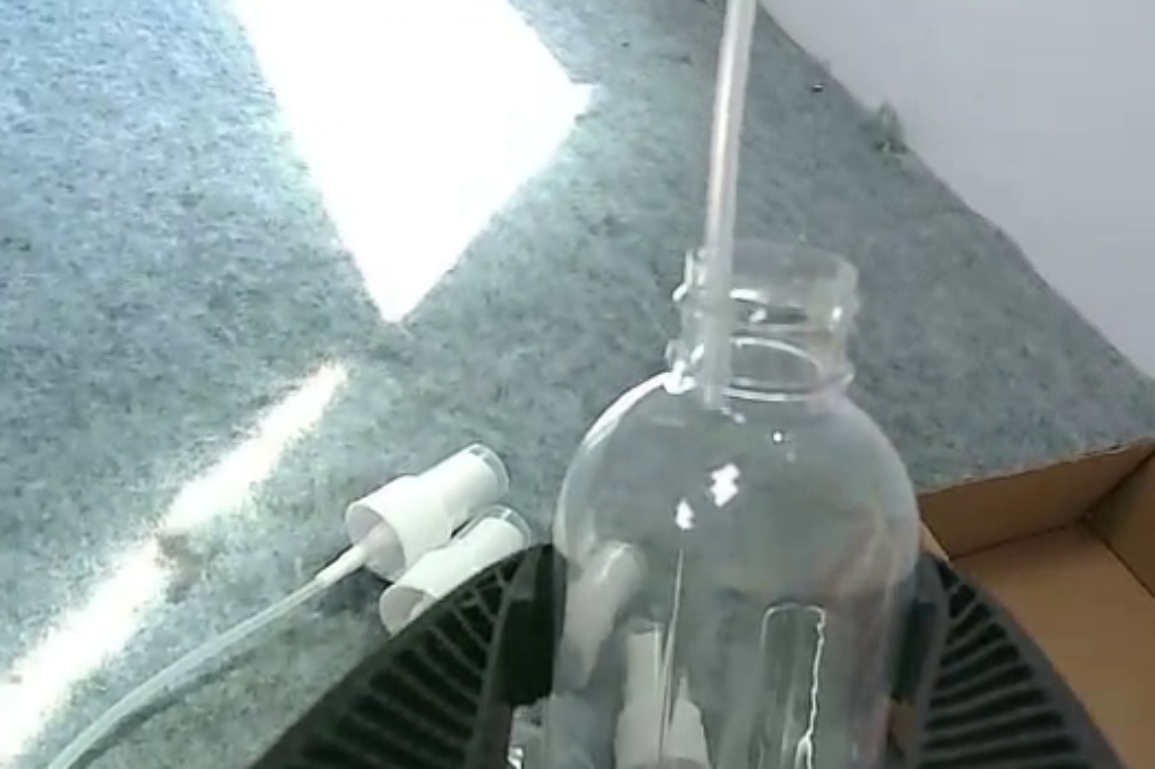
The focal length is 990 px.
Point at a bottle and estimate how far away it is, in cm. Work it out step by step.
Location: (739, 529)
Edge pixels: (568, 565), (908, 580)
Apparent size = sqrt((908 - 568)**2 + (580 - 565)**2) = 340 px
Real size ~ 4.0 cm
Depth = focal length * real size / apparent size = 990 * 4.0 / 340 = 11.6 cm
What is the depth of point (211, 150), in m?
0.33
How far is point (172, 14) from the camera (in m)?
0.37
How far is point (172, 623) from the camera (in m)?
0.22
